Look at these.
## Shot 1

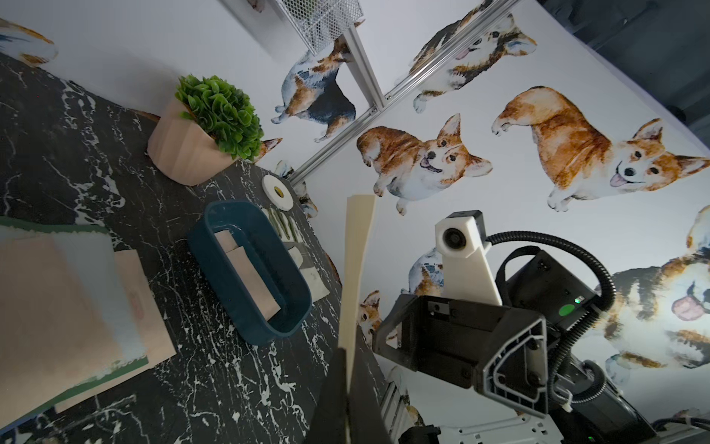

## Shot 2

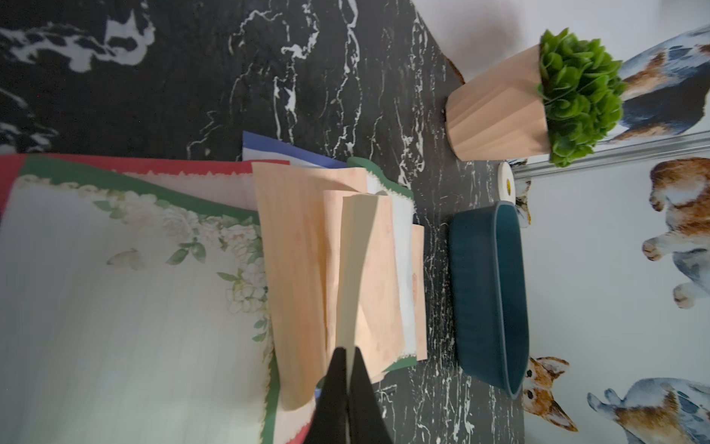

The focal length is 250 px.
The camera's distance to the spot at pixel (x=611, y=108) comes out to 28.2 cm.
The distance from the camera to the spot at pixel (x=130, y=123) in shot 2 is 11.2 cm.
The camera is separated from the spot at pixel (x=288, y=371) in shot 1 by 44.5 cm.
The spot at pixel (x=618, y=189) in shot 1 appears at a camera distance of 64.7 cm.
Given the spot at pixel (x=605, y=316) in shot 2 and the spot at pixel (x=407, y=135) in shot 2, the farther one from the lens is the spot at pixel (x=605, y=316) in shot 2.
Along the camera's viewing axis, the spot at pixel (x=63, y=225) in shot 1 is 26.9 cm out.
